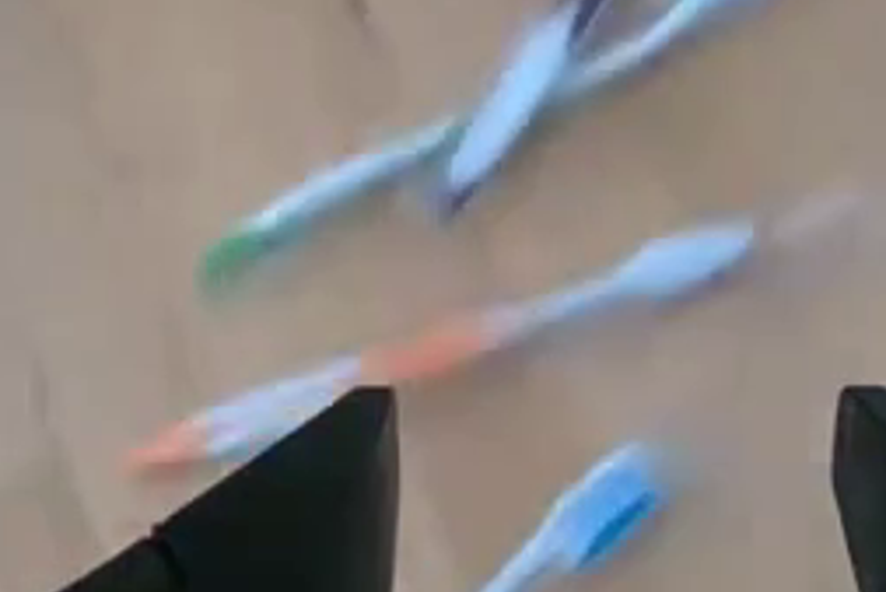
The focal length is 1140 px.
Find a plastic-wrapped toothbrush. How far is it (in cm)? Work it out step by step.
Position in the image: (688, 264)
Endpoints: (131, 464), (862, 200)
Span in pixels = √((862 − 131)² + (464 − 200)²) = 777 px
True span ≈ 21.5 cm
Depth = focal length × true span ÷ span in pixels = 1140 × 21.5 ÷ 777 = 31.5 cm
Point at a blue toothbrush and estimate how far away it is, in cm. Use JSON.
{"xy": [618, 495], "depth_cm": 28.5}
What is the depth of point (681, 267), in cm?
28.8
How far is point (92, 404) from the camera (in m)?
0.333
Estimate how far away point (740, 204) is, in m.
0.301
